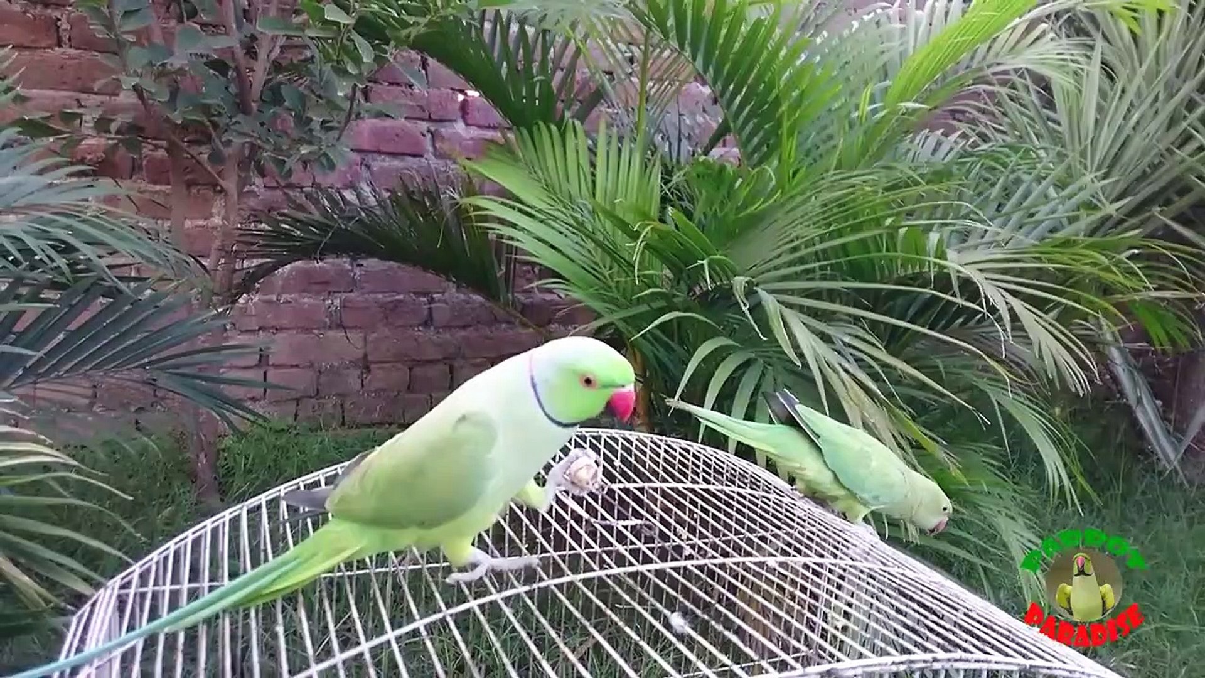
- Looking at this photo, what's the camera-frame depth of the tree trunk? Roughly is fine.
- 1.9m
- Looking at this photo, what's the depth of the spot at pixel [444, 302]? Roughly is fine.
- 2.6m
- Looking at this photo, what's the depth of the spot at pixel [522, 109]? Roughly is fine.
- 1.9m
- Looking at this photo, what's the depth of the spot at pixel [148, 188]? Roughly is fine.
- 2.2m
